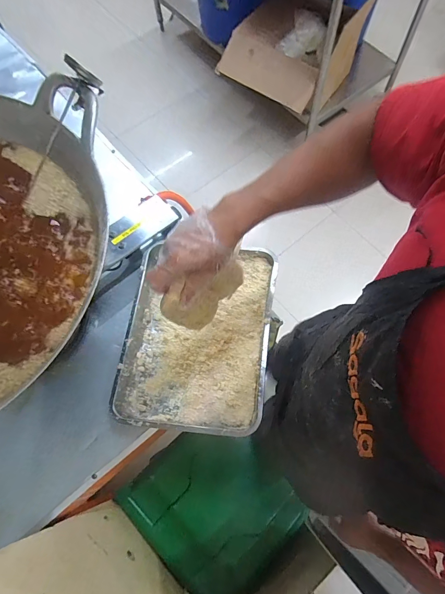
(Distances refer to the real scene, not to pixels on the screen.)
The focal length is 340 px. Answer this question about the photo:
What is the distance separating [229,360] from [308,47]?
1851 millimetres

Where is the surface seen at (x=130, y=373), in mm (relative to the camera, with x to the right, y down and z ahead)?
(-183, 162, 684)

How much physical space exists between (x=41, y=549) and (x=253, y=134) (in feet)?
7.439

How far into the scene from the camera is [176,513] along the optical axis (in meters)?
0.788

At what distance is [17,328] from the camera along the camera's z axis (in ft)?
1.610

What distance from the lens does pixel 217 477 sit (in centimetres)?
84.3

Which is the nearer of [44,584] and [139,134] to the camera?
[44,584]

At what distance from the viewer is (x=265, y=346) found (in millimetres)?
640

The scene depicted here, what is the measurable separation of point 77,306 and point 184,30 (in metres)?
2.587

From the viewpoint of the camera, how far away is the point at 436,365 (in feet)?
0.708

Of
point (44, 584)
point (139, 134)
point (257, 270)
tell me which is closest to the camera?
point (44, 584)

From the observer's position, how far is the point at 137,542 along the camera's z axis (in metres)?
0.772

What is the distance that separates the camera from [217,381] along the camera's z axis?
65.1cm

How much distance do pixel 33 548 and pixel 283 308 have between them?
1.279 m

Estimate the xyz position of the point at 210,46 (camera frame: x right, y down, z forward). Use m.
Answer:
(-0.057, -1.552, 2.314)

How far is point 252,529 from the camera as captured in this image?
775 millimetres

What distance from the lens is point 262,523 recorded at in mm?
781

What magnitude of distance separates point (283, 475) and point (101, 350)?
566mm

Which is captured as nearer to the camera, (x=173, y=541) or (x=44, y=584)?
(x=44, y=584)

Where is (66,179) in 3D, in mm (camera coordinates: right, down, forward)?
(-249, -183, 594)

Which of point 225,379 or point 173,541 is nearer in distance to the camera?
point 225,379

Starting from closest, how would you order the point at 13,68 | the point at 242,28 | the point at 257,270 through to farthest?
the point at 257,270 < the point at 13,68 < the point at 242,28

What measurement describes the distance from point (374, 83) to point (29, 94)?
1717mm
